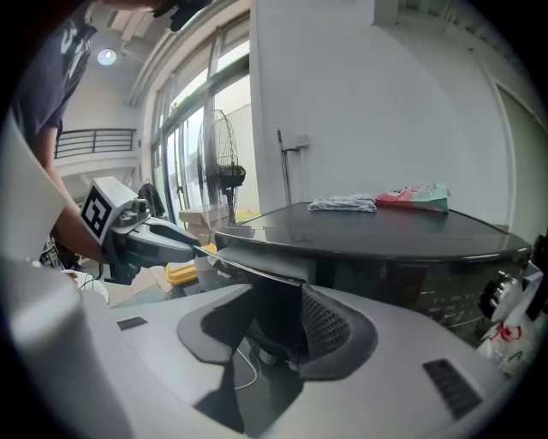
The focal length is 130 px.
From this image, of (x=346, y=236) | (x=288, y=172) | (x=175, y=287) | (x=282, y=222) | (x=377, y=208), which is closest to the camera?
(x=346, y=236)

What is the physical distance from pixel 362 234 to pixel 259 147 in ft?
3.48

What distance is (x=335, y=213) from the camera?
31.0cm

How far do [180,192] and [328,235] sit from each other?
2.76m

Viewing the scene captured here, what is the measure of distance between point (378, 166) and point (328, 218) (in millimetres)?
766

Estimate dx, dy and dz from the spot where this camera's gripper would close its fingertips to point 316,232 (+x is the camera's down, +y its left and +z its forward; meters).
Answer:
(-0.034, -0.069, 0.090)

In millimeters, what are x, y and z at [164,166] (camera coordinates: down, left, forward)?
(-1201, 2498, 2233)

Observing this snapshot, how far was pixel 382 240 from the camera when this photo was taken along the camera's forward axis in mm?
135

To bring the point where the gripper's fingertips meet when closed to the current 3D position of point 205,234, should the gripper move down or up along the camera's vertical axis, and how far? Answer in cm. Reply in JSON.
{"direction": "down", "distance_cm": 8.9}

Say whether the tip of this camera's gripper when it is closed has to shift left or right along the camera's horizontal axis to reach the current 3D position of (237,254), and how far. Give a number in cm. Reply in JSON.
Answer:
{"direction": "left", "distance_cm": 5.4}

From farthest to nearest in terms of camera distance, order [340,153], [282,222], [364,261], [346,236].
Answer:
1. [340,153]
2. [282,222]
3. [346,236]
4. [364,261]

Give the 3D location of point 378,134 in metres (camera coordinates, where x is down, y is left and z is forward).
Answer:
(-0.568, -0.666, 0.625)

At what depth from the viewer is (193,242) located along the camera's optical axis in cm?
20.2

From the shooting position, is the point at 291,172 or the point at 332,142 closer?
the point at 332,142

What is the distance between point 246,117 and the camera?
50.30 inches

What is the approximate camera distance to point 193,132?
1.72m

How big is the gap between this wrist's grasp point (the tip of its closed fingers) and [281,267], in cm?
4.4

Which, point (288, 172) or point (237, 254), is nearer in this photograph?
point (237, 254)

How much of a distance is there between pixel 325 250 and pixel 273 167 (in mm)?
956

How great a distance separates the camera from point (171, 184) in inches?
88.94

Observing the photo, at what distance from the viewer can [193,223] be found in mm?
1225

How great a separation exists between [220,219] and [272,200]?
2.116ft

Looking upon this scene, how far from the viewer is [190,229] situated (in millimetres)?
1324

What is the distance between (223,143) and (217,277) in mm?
1840

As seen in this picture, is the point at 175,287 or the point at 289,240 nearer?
the point at 289,240

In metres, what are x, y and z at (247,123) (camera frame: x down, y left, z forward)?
(-1.142, 0.347, 1.287)

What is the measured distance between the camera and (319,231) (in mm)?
198
